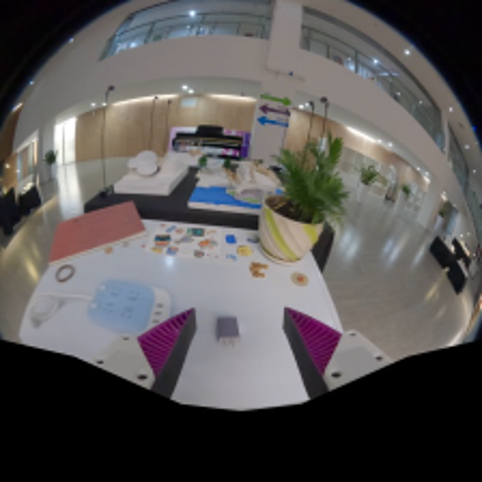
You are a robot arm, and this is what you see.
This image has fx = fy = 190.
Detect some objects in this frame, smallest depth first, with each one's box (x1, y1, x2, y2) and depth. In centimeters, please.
light blue power strip: [88, 280, 155, 334]; 29.0 cm
potted green plant: [258, 133, 349, 263]; 42.6 cm
round wooden coaster: [290, 271, 308, 286]; 48.3 cm
sticker sheet: [144, 224, 224, 258]; 54.0 cm
sticker sheet: [224, 228, 260, 263]; 55.8 cm
potted green plant: [357, 166, 381, 202]; 390.8 cm

